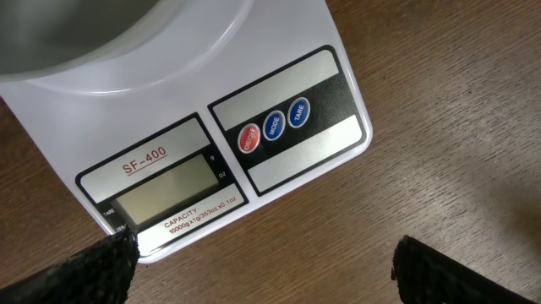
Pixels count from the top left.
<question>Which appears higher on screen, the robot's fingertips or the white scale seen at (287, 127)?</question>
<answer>the white scale seen at (287, 127)</answer>
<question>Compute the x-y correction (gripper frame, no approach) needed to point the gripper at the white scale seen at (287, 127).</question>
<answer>0.9 cm right, 2.1 cm up</answer>
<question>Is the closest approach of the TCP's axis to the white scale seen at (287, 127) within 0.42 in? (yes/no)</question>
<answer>no</answer>
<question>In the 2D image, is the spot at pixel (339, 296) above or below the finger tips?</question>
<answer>below</answer>
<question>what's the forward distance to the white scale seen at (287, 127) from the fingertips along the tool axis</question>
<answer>6.3 cm</answer>
